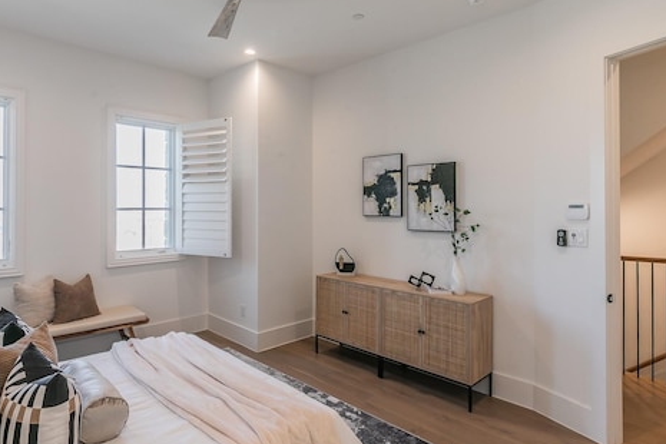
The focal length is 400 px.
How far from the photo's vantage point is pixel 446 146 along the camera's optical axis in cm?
349

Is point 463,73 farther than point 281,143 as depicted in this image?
No

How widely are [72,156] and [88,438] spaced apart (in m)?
2.82

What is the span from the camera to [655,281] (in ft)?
15.6

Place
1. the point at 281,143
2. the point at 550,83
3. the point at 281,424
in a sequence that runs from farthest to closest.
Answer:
the point at 281,143 → the point at 550,83 → the point at 281,424

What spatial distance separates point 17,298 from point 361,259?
304 centimetres

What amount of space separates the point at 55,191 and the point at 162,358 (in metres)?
2.12

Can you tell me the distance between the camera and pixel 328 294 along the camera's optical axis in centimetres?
389

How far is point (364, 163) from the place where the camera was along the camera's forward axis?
4.03 metres

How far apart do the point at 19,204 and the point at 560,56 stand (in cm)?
428

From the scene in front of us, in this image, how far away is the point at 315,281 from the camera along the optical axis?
4255mm

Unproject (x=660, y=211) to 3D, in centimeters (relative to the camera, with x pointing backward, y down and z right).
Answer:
(-467, -14, 349)

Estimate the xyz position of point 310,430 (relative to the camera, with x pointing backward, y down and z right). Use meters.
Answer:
(-1.72, 0.86, -0.11)

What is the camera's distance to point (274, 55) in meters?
3.75

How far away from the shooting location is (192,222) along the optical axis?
413cm

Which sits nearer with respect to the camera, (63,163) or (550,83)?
(550,83)

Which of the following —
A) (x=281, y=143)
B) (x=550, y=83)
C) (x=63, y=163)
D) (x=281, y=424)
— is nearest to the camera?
(x=281, y=424)

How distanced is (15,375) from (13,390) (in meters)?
0.08

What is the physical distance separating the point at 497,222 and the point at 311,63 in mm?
2353

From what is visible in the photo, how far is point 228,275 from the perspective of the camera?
4.27 metres

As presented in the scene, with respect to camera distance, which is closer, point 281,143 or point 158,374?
point 158,374

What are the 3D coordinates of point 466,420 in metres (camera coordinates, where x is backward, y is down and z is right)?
(-2.90, 1.33, 0.88)

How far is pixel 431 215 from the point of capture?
3.54m
